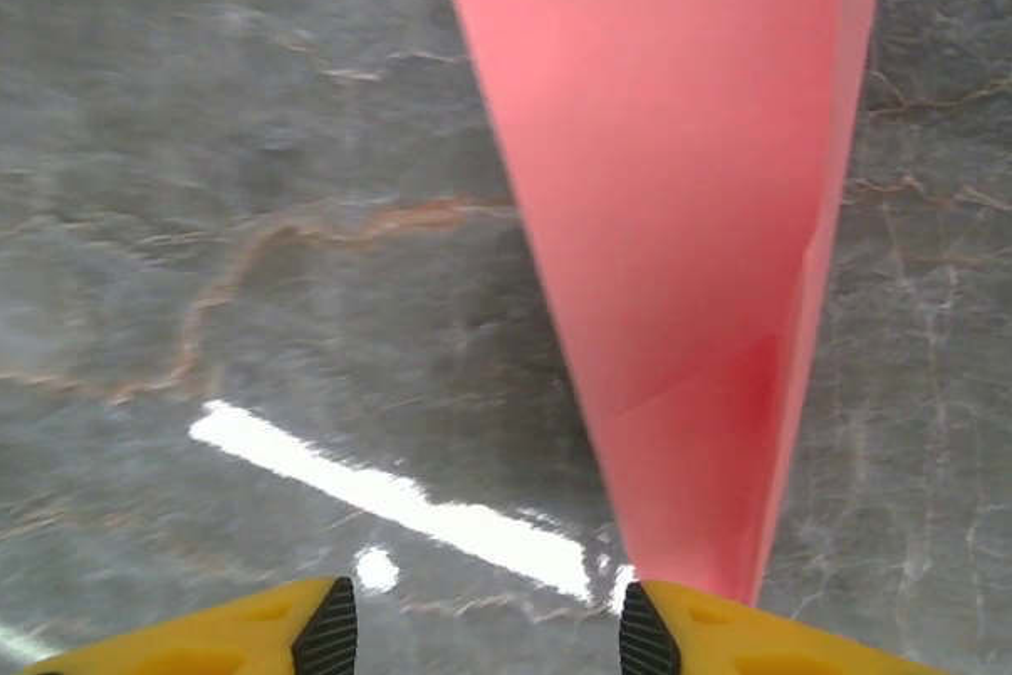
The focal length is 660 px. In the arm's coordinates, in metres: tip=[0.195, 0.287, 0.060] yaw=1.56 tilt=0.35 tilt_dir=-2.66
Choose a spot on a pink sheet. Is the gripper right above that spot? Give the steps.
Pink sheet: pixel (672, 101)
Spot straight below the gripper: (526, 496)
Offset right in the picture ≈ 0.026 m
Offset up in the picture ≈ 0.077 m
Picture right, in the arm's axes = (cos(yaw), sin(yaw)) = (cos(1.56), sin(1.56)) = (0.011, 1.000)
Picture up, in the arm's axes = (-sin(yaw), cos(yaw)) = (-1.000, 0.011)
Move = offset right × picture right + offset up × picture up = 0.026 × (0.011, 1.000) + 0.077 × (-1.000, 0.011) = (-0.077, 0.027) m
Target = tip + move = (0.195, 0.287) + (-0.077, 0.027) = (0.118, 0.314) m
Distance to move = √((-0.077)² + 0.027²) = 0.082 m
Lined up (within 0.02 m)? 0.082 ≥ 0.02, so no
